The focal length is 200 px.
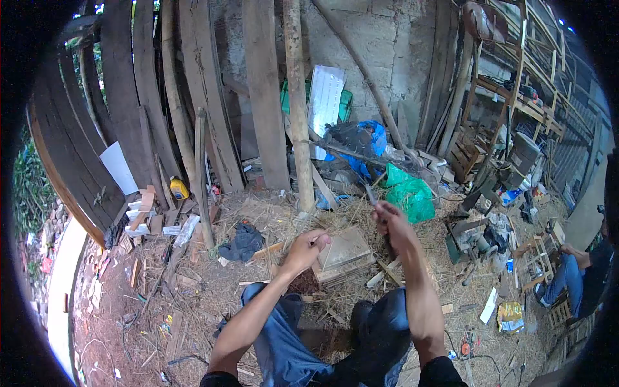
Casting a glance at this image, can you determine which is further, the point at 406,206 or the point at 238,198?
the point at 238,198

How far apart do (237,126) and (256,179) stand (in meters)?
0.436

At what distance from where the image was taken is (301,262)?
1.222ft

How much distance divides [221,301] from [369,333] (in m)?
0.708

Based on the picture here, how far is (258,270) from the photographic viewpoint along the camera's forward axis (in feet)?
3.047

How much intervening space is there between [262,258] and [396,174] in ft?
2.781

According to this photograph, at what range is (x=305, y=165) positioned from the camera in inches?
39.39

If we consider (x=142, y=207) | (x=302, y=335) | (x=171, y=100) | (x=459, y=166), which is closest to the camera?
(x=302, y=335)

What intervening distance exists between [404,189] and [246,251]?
91.1cm

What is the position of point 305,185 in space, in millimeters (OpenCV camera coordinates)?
(-61, -74, 1046)

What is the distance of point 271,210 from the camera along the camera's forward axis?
1.192 meters

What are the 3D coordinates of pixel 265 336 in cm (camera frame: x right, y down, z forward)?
(-12.3, 33.1, 38.4)

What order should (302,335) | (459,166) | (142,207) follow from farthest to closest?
(459,166) > (142,207) > (302,335)

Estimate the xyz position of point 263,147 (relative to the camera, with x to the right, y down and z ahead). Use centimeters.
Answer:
(-32.4, -31.4, 115.7)

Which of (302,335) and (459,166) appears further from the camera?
(459,166)

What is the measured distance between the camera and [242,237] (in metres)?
0.977

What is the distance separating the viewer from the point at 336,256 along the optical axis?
0.757 metres

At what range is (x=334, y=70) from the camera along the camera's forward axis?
1181 mm

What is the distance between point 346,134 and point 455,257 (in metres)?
0.952

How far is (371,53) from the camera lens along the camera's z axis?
43.79 inches

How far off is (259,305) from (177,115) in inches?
45.93

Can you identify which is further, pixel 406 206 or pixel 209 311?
pixel 406 206

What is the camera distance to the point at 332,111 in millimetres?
1267
